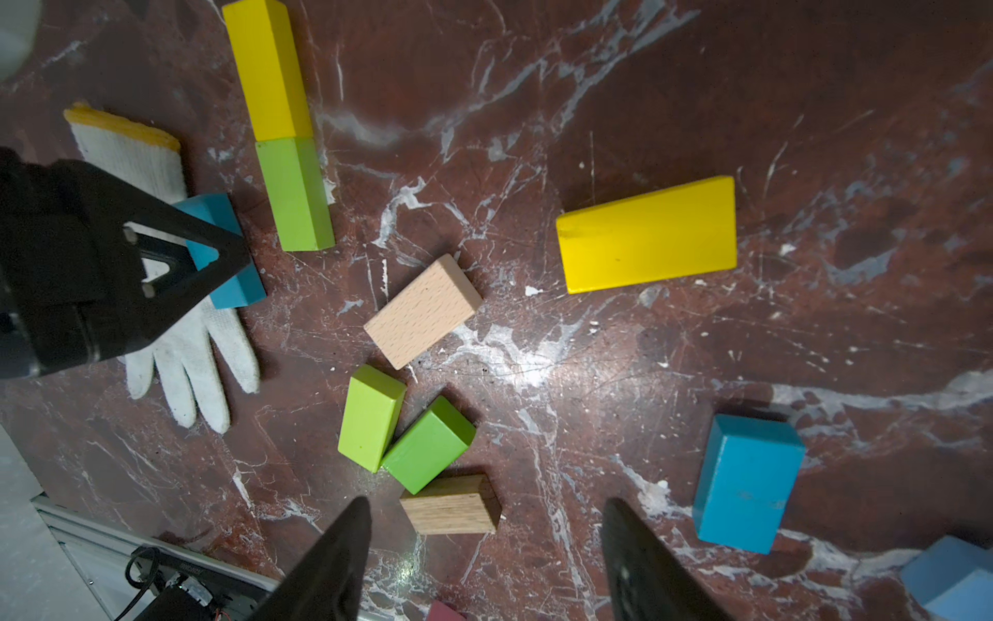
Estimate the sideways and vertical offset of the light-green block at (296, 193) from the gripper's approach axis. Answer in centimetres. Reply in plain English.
To line the gripper up with the light-green block at (296, 193) in its own frame, it should move 9.5 cm to the left and 6.0 cm up.

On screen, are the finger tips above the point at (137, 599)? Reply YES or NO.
YES.

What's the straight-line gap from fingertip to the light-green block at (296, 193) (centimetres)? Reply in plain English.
Roughly 16.0 cm.

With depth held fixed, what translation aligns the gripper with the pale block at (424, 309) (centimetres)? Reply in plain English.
About 3.1 cm to the left and 1.3 cm up.

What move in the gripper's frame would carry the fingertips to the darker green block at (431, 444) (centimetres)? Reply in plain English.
Using the gripper's own axes, the move from the fingertips to the darker green block at (431, 444) is 3.2 cm to the left, 6.4 cm down and 8.4 cm forward.

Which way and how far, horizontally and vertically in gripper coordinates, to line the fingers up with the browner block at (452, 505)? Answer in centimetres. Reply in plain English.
In the end effector's frame, pointing the fingers straight at the browner block at (452, 505) calls for a shift of 2.1 cm to the left and 10.5 cm down.

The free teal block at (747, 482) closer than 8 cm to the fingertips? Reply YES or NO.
NO

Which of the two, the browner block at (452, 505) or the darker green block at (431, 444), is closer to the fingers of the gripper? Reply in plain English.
My pick is the darker green block.

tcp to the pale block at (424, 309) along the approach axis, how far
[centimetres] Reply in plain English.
The pale block at (424, 309) is 9.0 cm ahead.

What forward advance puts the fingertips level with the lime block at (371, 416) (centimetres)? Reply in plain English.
I'd say 9.5 cm.

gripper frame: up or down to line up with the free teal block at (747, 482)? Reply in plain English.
In gripper coordinates, pointing straight at the free teal block at (747, 482) requires the gripper to move down.

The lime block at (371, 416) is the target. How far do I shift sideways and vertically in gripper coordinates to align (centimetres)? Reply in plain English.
The alignment correction needed for the lime block at (371, 416) in the gripper's own frame is 6.9 cm to the left and 5.5 cm down.

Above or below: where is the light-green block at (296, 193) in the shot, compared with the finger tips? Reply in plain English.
In the shot, the light-green block at (296, 193) is above the finger tips.

